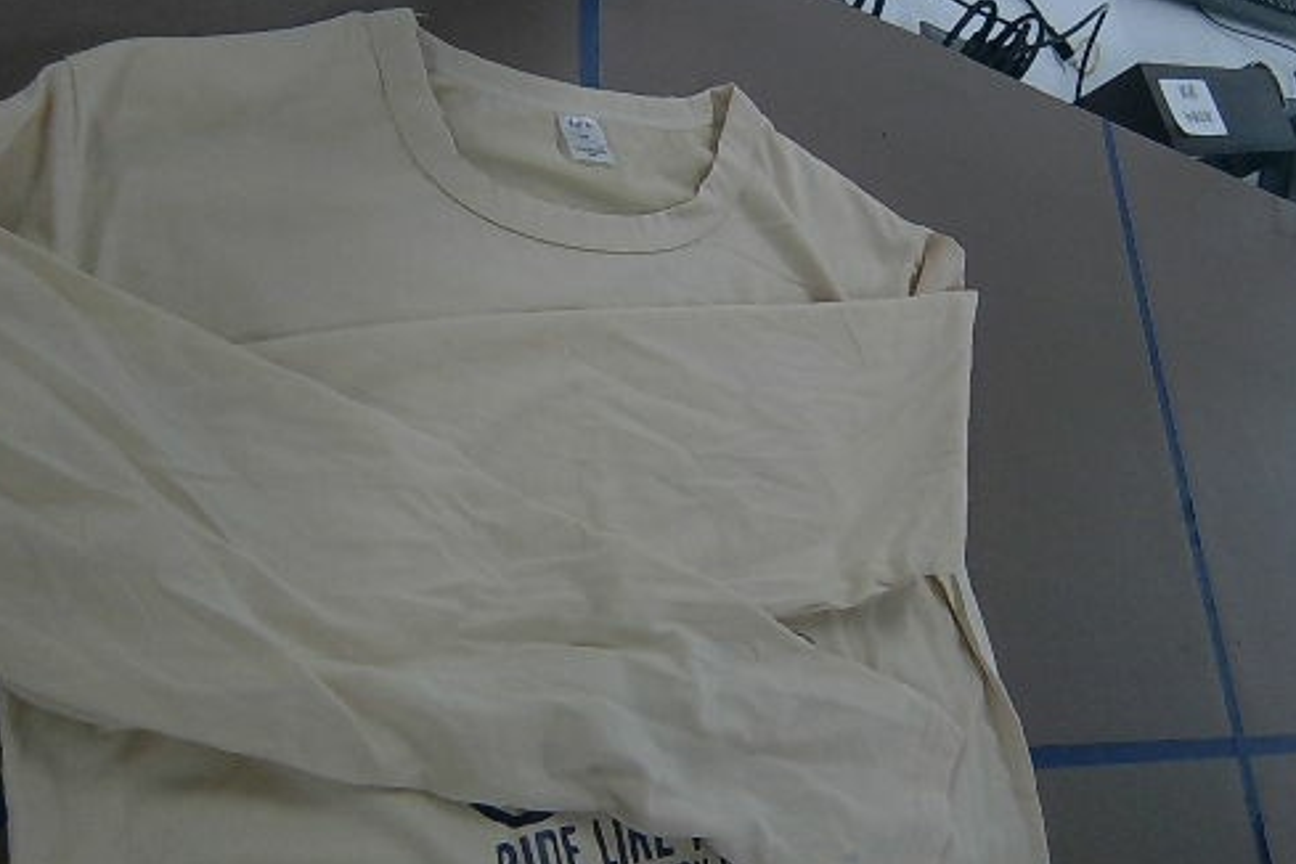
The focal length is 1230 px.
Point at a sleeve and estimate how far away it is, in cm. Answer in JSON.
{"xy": [155, 526], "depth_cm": 35.8}
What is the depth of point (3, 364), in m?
0.349
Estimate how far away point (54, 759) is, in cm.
32.7
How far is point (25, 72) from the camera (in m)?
0.386
